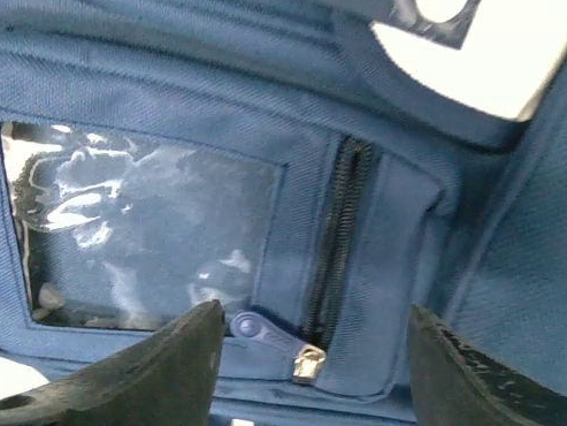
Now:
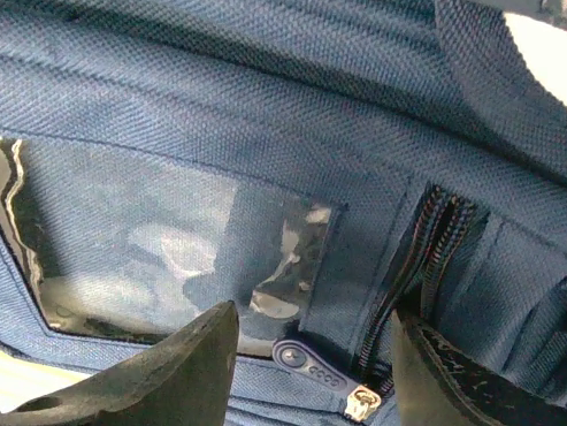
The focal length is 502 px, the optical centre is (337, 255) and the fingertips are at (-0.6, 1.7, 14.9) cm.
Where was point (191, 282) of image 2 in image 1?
[162, 260]
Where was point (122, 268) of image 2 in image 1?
[106, 254]
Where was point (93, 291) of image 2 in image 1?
[76, 283]
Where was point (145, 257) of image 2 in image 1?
[129, 239]
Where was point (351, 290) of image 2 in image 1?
[294, 249]
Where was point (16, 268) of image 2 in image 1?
[18, 254]
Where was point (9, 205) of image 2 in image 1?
[24, 189]
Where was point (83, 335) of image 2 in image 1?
[62, 325]
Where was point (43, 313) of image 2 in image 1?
[30, 303]
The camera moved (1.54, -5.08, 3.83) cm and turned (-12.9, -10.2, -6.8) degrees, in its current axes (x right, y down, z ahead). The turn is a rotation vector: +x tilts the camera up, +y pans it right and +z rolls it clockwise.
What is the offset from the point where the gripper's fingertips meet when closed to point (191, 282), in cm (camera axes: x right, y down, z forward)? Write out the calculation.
Match in image 1: (162, 260)
Lens distortion: small
Corrected for the turn = (162, 260) rotated by (12.9, 10.2, 6.8) degrees = (261, 132)
Shift in y = 132 - 282 = -150 px
Pixels from centre = 132 - 255 = -123 px
Depth = (focal length · move down - pixels from centre · move ahead) / shift = (502 · (-5.08) - (-123) · 3.83) / (-150) = (-2550.16 - (-471.09)) / (-150) = -2079.07 / (-150) = 13.9 cm
Right of the camera = (x - centre x) · depth / focal length = (191 - 337) · 13.9 / 502 = -4.0 cm
Down from the camera = (y - centre y) · depth / focal length = (282 - 255) · 13.9 / 502 = 0.7 cm
Offset = (right, down, depth) - fingertips = (-4.0, 0.7, 13.9) - (-0.6, 1.7, 14.9) = (-3.4, -1.0, -1.0) cm
Between the fingers? maybe
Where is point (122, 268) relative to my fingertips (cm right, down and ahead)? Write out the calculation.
Match in image 1: (106, 254)
Lens distortion: small
Corrected for the turn = (106, 254) rotated by (12.9, 10.2, 6.8) degrees = (210, 121)
Shift in y = 121 - 268 = -147 px
Pixels from centre = 121 - 255 = -134 px
Depth = (focal length · move down - pixels from centre · move ahead) / shift = (502 · (-5.08) - (-134) · 3.83) / (-147) = (-2550.16 - (-513.22)) / (-147) = -2036.94 / (-147) = 13.9 cm
Right of the camera = (x - centre x) · depth / focal length = (122 - 337) · 13.9 / 502 = -6.0 cm
Down from the camera = (y - centre y) · depth / focal length = (268 - 255) · 13.9 / 502 = 0.4 cm
Offset = (right, down, depth) - fingertips = (-6.0, 0.4, 13.9) - (-0.6, 1.7, 14.9) = (-5.4, -1.3, -1.0) cm
Between the fingers? no
